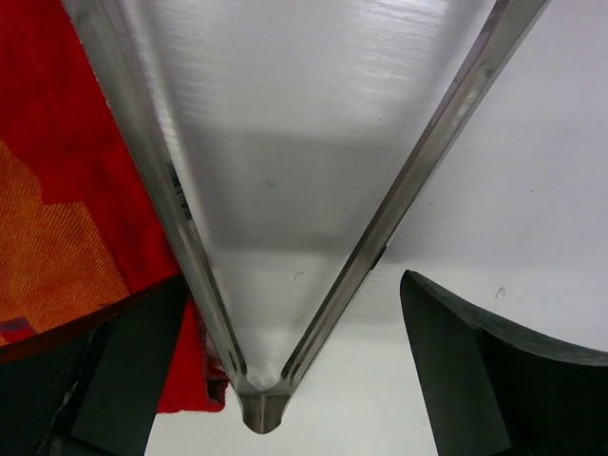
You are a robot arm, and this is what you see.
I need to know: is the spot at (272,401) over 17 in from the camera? No
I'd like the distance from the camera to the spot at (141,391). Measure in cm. 10.8 cm
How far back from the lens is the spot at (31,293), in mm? 152 mm
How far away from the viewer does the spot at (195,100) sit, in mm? 120 mm
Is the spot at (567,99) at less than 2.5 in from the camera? No
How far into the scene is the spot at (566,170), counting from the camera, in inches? 5.2 in
